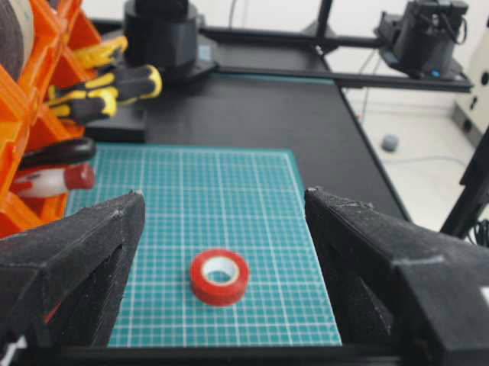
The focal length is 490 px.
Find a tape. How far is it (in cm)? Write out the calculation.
Pixel: (216, 293)
Edges: (190, 277), (248, 277)
Size in pixels = 248 − 190 = 58 px
True size ≈ 5.8 cm
Distance = focal length × true size ÷ size in pixels = 490 × 5.8 ÷ 58 = 49.0 cm
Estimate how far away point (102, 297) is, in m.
0.131
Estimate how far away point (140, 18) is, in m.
0.770
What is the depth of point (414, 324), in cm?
9.0
